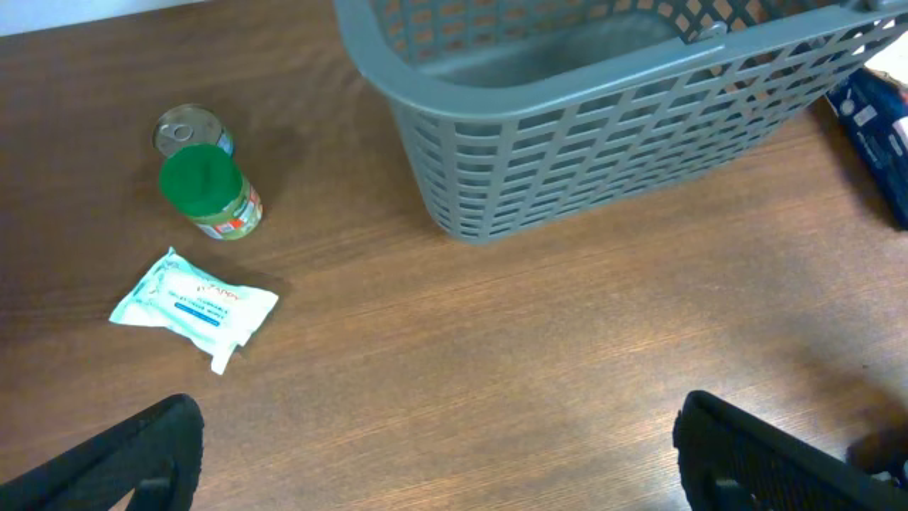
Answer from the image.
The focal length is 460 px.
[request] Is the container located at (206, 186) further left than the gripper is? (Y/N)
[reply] Y.
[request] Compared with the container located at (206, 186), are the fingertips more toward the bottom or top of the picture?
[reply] Bottom.
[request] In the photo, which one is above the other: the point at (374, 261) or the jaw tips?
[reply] The point at (374, 261).
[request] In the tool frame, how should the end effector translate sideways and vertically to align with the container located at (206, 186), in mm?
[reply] Left: 225 mm, down: 54 mm.
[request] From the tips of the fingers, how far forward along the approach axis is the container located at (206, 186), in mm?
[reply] 328 mm.
